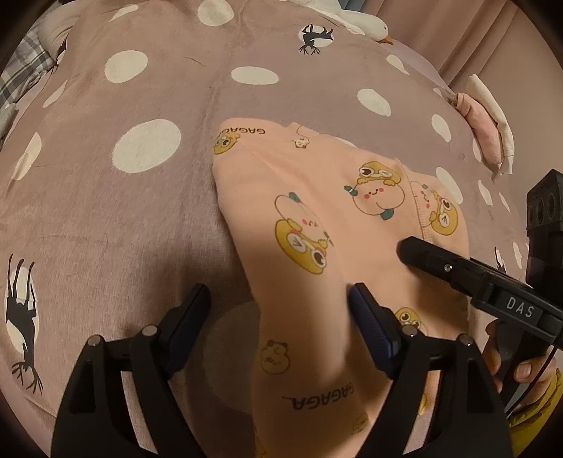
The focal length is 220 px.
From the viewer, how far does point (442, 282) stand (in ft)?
0.373

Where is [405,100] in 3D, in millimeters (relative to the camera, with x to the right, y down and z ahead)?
(239, -253, 311)

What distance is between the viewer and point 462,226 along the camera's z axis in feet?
0.389

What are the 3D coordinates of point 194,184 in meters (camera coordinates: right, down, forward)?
(-0.062, -0.033, 0.143)

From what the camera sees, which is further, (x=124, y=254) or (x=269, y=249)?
(x=124, y=254)

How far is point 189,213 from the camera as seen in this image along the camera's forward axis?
5.19 inches

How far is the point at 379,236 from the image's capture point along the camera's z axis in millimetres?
131

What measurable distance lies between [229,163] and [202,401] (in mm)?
132

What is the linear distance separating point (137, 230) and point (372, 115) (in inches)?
12.88

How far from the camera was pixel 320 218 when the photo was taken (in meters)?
0.127

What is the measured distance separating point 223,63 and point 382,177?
271 millimetres

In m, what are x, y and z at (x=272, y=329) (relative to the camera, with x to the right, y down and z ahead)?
(-0.003, 0.036, 0.073)

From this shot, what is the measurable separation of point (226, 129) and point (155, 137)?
7.9 centimetres

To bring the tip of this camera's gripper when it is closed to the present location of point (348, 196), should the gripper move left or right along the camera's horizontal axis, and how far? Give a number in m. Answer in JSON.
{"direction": "right", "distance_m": 0.045}

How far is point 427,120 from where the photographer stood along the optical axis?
324 millimetres

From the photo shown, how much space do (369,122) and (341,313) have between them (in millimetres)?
268

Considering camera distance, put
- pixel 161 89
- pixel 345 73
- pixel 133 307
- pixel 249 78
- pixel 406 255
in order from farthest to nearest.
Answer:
pixel 345 73, pixel 249 78, pixel 161 89, pixel 406 255, pixel 133 307

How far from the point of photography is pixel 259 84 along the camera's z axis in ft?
0.753

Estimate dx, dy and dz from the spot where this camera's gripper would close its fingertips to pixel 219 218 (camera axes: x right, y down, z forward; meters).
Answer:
(-0.040, -0.043, 0.005)

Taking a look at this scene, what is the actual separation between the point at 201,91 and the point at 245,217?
203 millimetres

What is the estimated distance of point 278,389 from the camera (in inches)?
2.52

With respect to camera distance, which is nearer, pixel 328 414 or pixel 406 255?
pixel 328 414

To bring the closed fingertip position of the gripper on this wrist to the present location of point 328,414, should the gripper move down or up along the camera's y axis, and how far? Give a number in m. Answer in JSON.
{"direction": "down", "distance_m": 0.038}

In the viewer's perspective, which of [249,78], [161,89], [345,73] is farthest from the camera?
[345,73]

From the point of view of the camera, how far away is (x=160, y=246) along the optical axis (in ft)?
0.385

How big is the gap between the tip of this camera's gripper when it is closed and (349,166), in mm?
95

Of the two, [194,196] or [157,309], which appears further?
[194,196]
